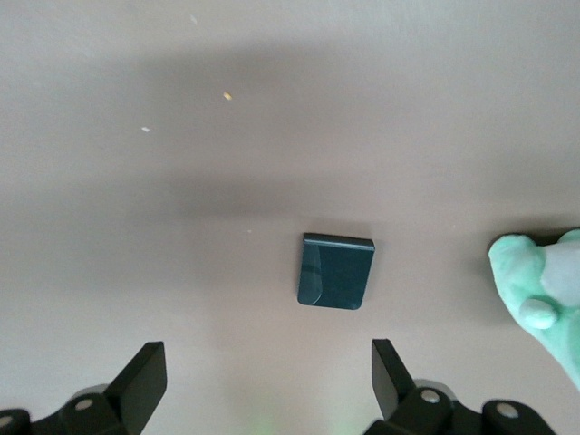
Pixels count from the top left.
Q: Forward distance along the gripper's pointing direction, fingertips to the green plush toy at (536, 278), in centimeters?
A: Still 12.3 cm.
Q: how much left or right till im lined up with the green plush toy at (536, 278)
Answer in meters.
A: Estimate: 0.216 m right.
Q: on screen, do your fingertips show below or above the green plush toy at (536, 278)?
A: The fingertips appear below the green plush toy at (536, 278) in the photo.
